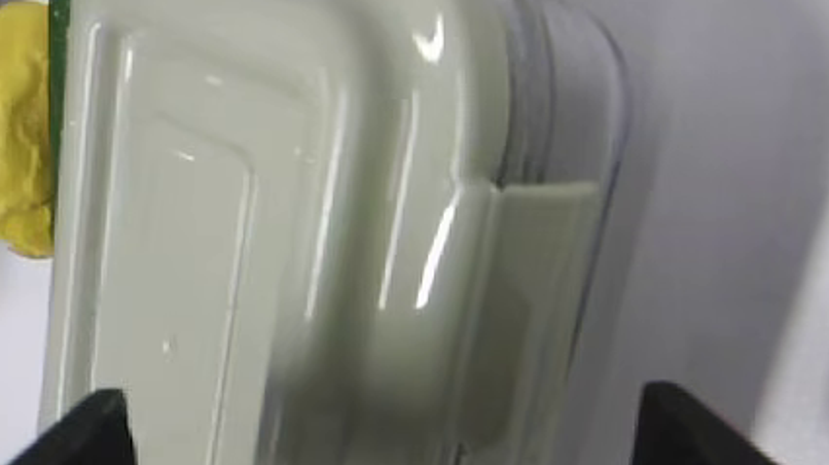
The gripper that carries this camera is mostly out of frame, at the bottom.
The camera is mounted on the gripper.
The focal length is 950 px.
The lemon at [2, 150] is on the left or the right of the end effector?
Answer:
Left.
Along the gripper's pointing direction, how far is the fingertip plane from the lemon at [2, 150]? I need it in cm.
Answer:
About 13.1 cm.
